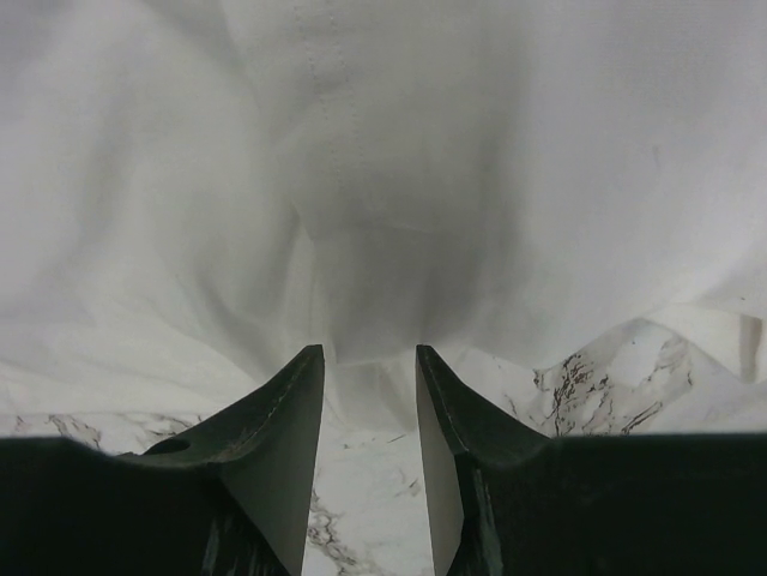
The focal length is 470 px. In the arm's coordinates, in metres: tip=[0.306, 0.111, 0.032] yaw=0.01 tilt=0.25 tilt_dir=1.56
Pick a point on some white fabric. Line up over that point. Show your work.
White fabric: pixel (243, 180)
Spot straight below the gripper: (368, 321)
Error right in the image ≈ -0.033 m
Error up in the image ≈ 0.050 m
Image right, in the arm's axes = (cos(yaw), sin(yaw)) = (cos(0.01), sin(0.01)) = (1.000, 0.010)
Image up, in the arm's axes = (-sin(yaw), cos(yaw)) = (-0.010, 1.000)
Move = error right * image right + error up * image up = -0.033 * (1.000, 0.010) + 0.050 * (-0.010, 1.000) = (-0.034, 0.050) m
Target = tip + move = (0.306, 0.111) + (-0.034, 0.050) = (0.272, 0.161) m
Distance to move = sqrt((-0.034)^2 + 0.050^2) = 0.060 m
Lined up before moving (within 0.02 m)? 0.060 >= 0.02, so no
